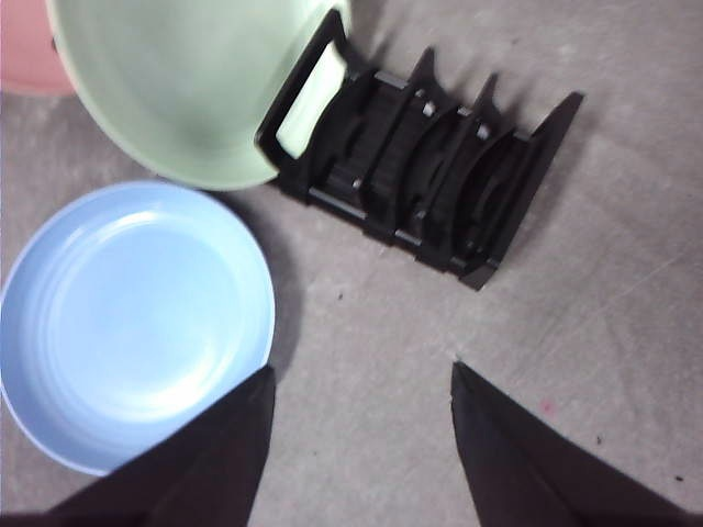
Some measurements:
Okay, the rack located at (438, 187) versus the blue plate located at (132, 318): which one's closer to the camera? the rack
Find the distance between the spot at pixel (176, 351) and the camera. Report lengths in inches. 14.0 inches
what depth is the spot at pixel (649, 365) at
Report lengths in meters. 0.334 meters
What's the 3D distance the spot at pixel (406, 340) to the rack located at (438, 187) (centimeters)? 11.7 centimeters
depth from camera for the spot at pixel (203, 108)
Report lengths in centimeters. 33.1 centimeters
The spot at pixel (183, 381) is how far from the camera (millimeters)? 351 millimeters
